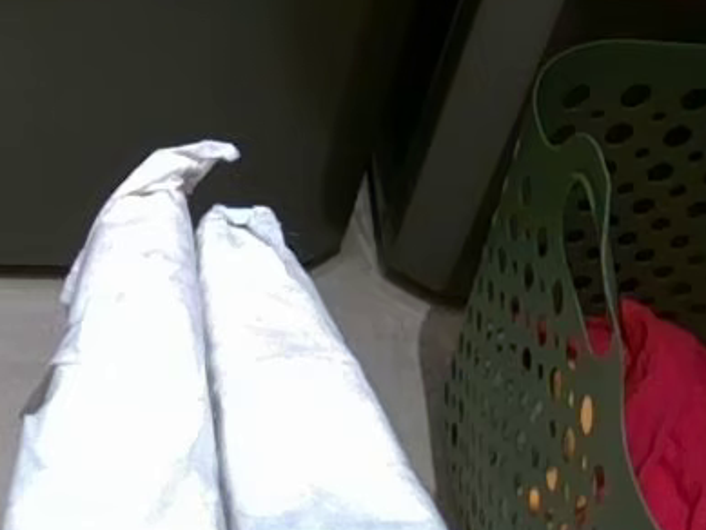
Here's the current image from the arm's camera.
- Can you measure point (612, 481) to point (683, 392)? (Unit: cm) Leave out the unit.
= 25.1
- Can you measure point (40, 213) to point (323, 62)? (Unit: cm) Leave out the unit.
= 25.1
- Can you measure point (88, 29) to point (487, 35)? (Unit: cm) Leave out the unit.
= 27.2
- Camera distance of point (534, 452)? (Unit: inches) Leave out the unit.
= 27.9
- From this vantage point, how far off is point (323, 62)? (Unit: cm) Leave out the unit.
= 84.4
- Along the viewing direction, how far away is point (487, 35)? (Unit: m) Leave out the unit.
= 0.847
